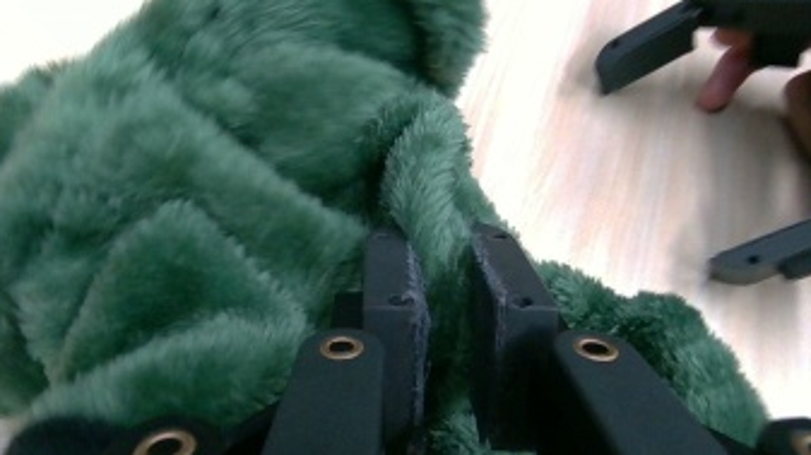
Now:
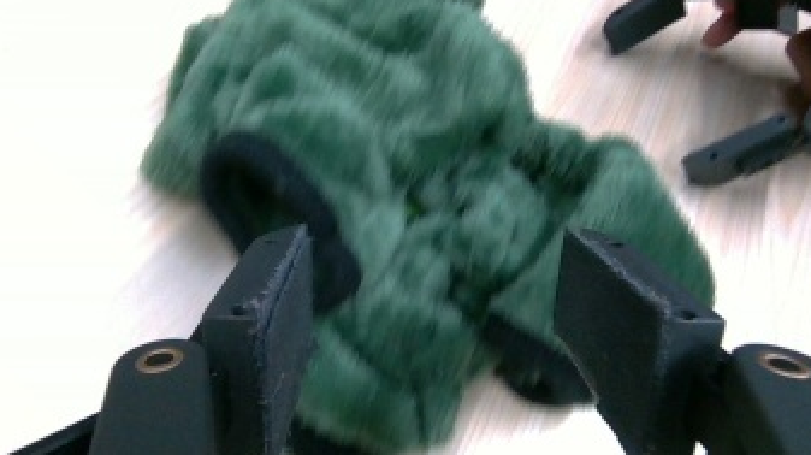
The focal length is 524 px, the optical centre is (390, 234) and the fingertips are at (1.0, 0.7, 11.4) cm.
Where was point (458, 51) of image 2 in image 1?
[433, 203]
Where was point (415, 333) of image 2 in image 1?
out of view
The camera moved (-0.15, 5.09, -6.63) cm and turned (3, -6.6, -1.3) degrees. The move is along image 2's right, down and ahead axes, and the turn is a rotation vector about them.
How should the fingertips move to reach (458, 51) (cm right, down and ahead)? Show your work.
Match in image 1: (433, 203)
Lens distortion: small
With the camera's turn undone = (433, 203) rotated by (-3, 6.6, 1.3) degrees = (495, 232)
Disparity in y = 232 - 51 = 181 px
Pixels from centre = 232 - 234 = -2 px
Depth = (focal length * move down - pixels from centre * move ahead) / disparity = (524 * 5.09 - (-2) * (-6.63)) / 181 = (2667.16 - 13.26) / 181 = 2653.9 / 181 = 14.7 cm
Right of the camera = (x - centre x) * depth / focal length = (458 - 390) * 14.7 / 524 = 1.9 cm
Down from the camera = (y - centre y) * depth / focal length = (51 - 234) * 14.7 / 524 = -5.1 cm
From the fingertips = (right, down, depth) - fingertips = (1.9, -5.1, 14.7) - (1.0, 0.7, 11.4) = (0.9, -5.8, 3.3) cm
Would closing now pinch that exact spot? no
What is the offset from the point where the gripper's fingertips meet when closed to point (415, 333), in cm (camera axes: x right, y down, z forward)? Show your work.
Match in image 1: out of view, so can't triangulate
Estimated depth ≈ 14.1 cm
Right of the camera = (x - centre x) * depth / focal length = (415 - 390) * 14.1 / 524 = 0.7 cm
Down from the camera = (y - centre y) * depth / focal length = (333 - 234) * 14.1 / 524 = 2.7 cm
From the fingertips = (right, down, depth) - fingertips = (0.7, 2.7, 14.1) - (1.0, 0.7, 11.4) = (-0.3, 2.0, 2.7) cm
Would closing now pinch that exact spot? no
